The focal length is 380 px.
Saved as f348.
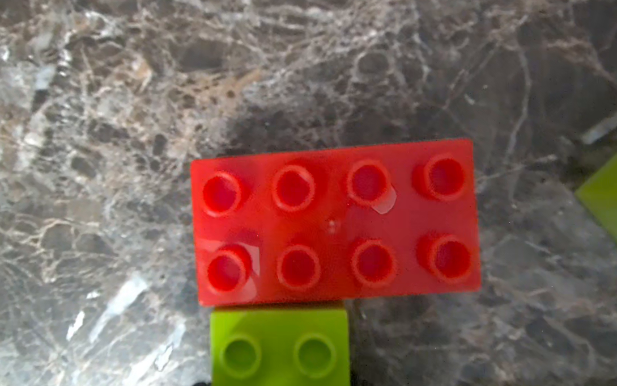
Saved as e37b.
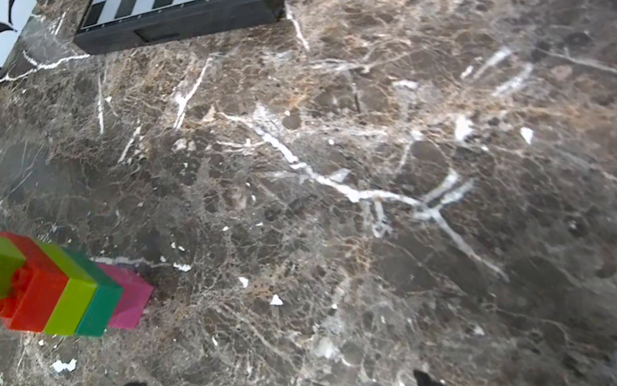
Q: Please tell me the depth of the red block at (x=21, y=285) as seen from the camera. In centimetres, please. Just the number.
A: 20
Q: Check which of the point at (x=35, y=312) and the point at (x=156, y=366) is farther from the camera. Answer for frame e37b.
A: point at (x=156, y=366)
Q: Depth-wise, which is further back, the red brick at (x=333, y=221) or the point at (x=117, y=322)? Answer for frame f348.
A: point at (x=117, y=322)
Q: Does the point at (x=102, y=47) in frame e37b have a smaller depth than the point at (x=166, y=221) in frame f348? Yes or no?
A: No
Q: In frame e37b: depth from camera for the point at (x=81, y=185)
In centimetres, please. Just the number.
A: 37
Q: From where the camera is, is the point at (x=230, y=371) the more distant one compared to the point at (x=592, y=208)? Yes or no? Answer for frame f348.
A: No
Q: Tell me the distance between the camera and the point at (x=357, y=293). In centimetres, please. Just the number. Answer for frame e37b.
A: 22
